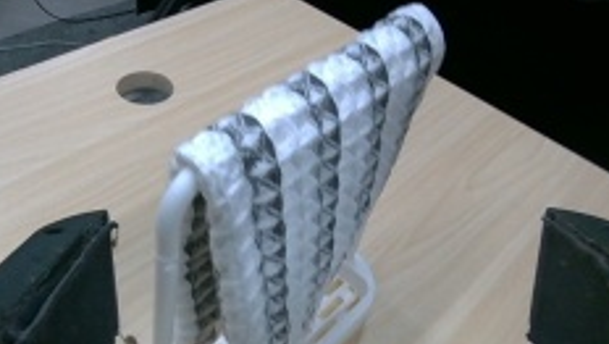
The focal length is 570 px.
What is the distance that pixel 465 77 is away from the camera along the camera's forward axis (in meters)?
1.211

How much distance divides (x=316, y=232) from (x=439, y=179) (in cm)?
28.6

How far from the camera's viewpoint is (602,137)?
1073 millimetres

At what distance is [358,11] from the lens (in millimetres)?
1329

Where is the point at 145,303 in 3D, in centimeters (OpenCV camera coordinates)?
(-9.7, 8.0, 34.0)

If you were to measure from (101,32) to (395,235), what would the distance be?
1496mm

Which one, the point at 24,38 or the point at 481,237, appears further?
the point at 24,38

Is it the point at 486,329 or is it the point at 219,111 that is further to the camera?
the point at 219,111

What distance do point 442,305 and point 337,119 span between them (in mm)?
228

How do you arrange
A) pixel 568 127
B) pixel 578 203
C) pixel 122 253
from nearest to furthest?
pixel 122 253 < pixel 578 203 < pixel 568 127

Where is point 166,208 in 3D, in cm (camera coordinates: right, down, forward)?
(-3.9, 1.0, 15.7)

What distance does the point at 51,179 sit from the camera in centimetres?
40.0

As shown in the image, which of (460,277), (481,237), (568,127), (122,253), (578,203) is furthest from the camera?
(568,127)

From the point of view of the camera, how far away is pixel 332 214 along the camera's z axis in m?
0.217

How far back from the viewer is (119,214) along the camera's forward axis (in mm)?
388

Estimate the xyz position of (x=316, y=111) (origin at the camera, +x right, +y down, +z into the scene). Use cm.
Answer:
(0.4, -2.0, 18.9)

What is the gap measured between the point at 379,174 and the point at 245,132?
0.325 ft

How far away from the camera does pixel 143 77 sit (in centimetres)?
51.6

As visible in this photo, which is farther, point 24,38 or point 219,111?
point 24,38

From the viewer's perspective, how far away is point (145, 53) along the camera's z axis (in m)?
0.537

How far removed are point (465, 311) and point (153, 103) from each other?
311 millimetres

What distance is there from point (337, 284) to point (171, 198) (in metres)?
0.222

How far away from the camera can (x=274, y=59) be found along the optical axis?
566mm
